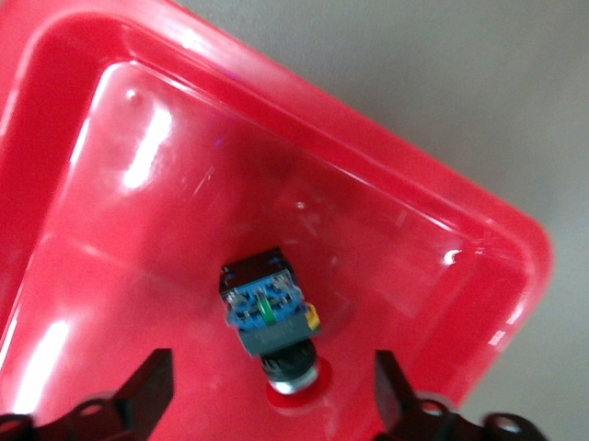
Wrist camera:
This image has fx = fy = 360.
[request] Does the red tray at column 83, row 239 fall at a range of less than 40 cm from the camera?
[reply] Yes
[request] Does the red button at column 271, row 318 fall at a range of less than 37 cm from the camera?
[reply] Yes
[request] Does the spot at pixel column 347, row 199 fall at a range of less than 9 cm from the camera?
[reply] No
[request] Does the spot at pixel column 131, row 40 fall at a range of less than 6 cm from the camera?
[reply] No
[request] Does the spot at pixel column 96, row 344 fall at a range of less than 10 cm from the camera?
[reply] No
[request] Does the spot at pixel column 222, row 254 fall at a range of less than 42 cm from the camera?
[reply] Yes
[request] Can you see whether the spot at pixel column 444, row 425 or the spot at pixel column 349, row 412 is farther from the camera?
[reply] The spot at pixel column 349, row 412
